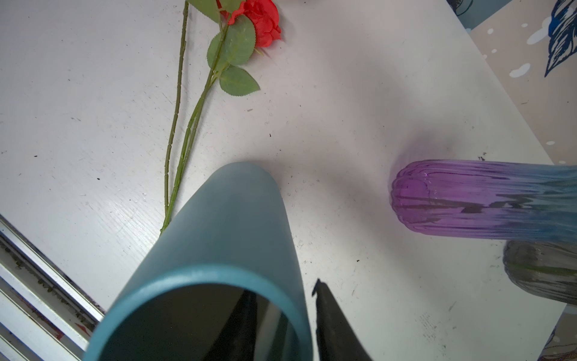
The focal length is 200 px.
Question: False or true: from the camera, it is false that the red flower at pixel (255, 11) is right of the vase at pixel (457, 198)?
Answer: true

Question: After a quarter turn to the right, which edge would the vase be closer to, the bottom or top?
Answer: bottom

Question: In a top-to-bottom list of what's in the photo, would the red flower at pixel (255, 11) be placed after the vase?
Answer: no

